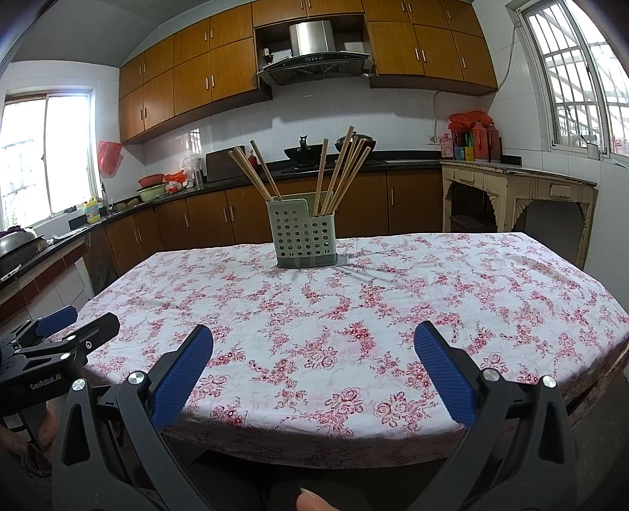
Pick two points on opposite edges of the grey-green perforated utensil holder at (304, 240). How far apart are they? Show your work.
Physical span ≈ 12.3 cm
Edge pixels: (272, 234), (334, 227)
Span in the image = √((334 - 272)² + (234 - 227)²) = 62 px
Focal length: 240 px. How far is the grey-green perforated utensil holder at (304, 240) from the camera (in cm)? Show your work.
Distance = focal length · physical span / span in the image = 240 · 12.3 / 62 = 47.6 cm
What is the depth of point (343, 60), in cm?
132.3
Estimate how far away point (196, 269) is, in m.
0.547
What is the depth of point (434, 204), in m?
1.516
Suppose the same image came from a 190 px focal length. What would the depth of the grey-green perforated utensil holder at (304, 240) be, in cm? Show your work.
Distance = focal length · physical span / span in the image = 190 · 12.3 / 62 = 37.7 cm
